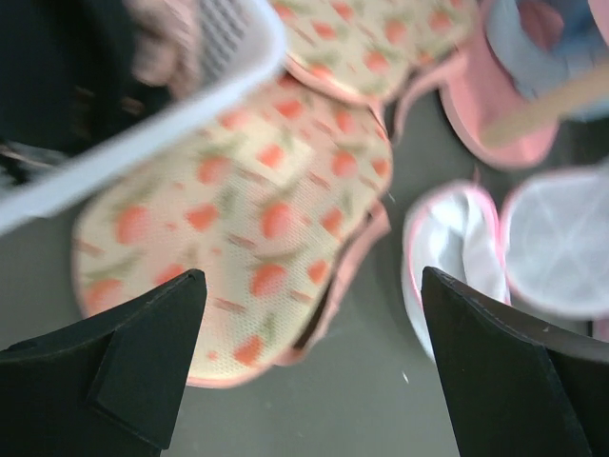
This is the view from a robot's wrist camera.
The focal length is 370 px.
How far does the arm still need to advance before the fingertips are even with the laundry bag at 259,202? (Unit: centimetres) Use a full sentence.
Counting only the direction the gripper points, the laundry bag at 259,202 is ahead of the jaw tips by 12.4 centimetres.

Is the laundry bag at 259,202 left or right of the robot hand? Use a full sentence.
Horizontally, the laundry bag at 259,202 is offset from the gripper to the left.

